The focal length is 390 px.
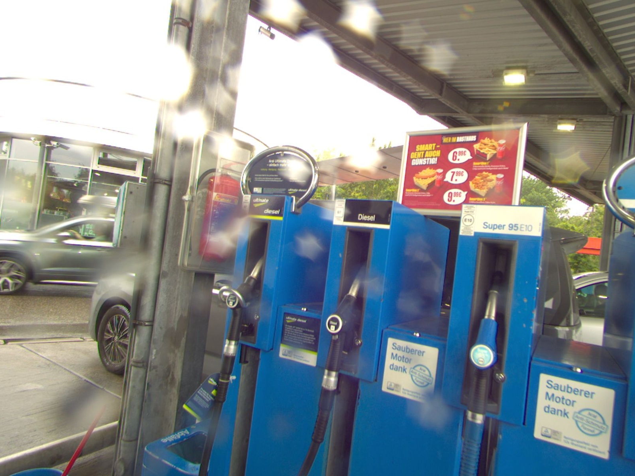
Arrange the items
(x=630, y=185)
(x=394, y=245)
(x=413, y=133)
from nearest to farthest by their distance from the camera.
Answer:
1. (x=394, y=245)
2. (x=413, y=133)
3. (x=630, y=185)

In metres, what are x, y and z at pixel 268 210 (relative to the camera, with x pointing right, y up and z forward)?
(-0.17, 0.09, 1.40)

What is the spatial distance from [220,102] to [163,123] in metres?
0.38

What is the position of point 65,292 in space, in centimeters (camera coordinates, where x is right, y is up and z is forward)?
(-495, -104, 794)

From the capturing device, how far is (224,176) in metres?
1.85

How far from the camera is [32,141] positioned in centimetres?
1330

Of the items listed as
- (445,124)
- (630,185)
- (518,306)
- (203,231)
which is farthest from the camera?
(630,185)

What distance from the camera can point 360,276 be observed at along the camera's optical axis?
185cm

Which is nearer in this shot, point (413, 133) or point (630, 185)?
point (413, 133)

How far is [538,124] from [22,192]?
2279 cm

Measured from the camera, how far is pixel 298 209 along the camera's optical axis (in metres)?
1.40

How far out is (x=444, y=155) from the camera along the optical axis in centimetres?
144

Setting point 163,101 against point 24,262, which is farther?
point 24,262

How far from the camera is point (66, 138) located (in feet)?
43.0

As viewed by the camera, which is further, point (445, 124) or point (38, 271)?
point (38, 271)

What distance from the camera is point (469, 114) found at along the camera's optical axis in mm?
1410

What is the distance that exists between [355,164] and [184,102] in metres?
12.0

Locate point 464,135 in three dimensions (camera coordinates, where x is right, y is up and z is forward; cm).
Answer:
(48, 32, 126)

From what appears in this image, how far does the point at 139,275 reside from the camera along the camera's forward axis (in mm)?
3905

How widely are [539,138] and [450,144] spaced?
0.29 meters

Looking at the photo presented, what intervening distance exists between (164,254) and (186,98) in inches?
30.3

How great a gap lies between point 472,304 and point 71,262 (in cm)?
756

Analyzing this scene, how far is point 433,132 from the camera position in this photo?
1231 millimetres
